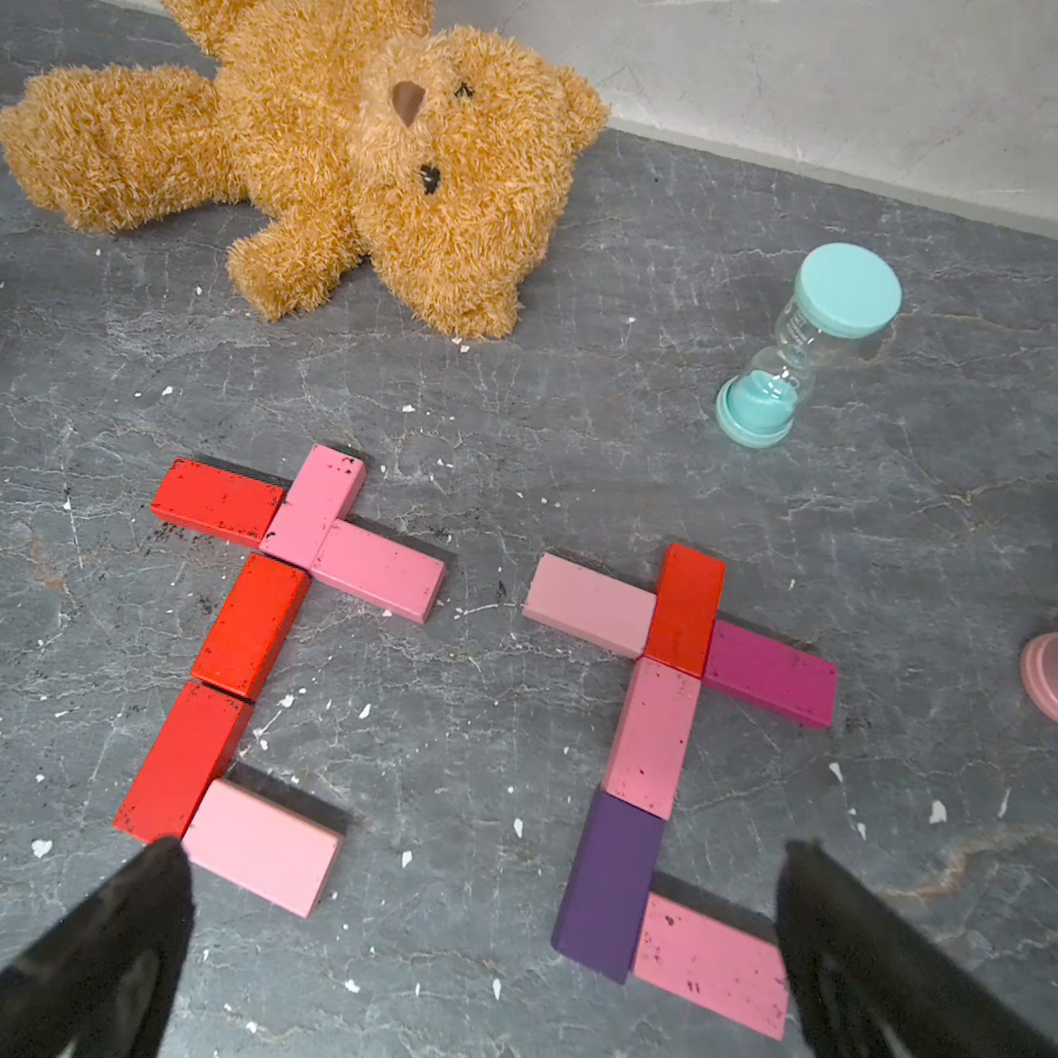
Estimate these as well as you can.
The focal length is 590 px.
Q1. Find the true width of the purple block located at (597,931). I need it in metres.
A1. 0.032 m.

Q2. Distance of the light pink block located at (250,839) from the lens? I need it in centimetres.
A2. 24.6 cm.

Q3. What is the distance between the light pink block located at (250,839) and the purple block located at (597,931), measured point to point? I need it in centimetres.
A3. 14.6 cm.

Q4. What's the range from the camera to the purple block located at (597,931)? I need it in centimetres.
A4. 23.8 cm.

